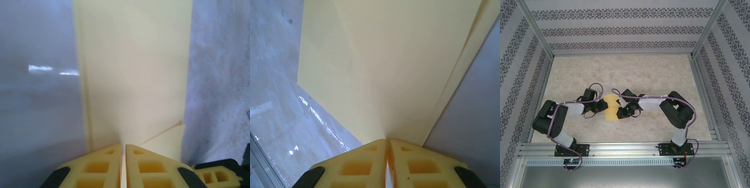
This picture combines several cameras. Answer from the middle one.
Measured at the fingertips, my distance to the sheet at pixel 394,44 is 53 mm.
